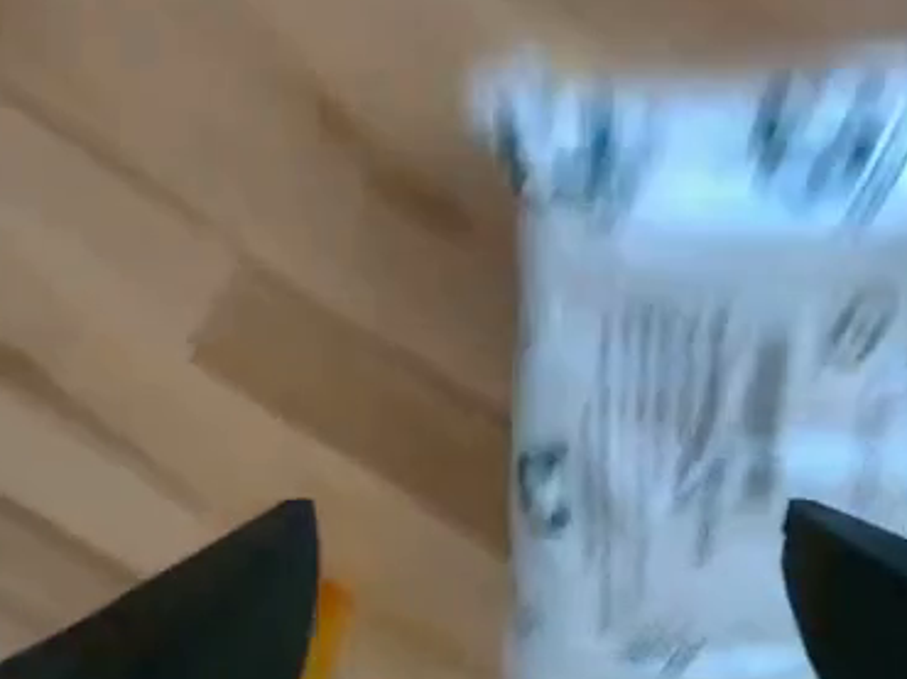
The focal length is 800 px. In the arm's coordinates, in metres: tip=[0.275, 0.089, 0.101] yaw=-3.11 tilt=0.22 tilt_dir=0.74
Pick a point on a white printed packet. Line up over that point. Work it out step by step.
White printed packet: at (768, 393)
Going straight down, the gripper lands at: (590, 342)
Gap right in the image ≈ 0.038 m
Gap up in the image ≈ -0.011 m
Image right, in the arm's axes = (cos(yaw), sin(yaw)) = (cos(-3.11), sin(-3.11)) = (-1.000, -0.032)
Image up, in the arm's axes = (-sin(yaw), cos(yaw)) = (0.032, -1.000)
Move = gap right · image right + gap up · image up = 0.038 · (-1.000, -0.032) + (-0.011) · (0.032, -1.000) = (-0.038, 0.010) m
New position = tip + move = (0.275, 0.089) + (-0.038, 0.010) = (0.237, 0.099) m
Distance to move = √((-0.038)² + 0.010²) = 0.039 m
Already lined up (within 0.02 m)? 0.039 ≥ 0.02, so no
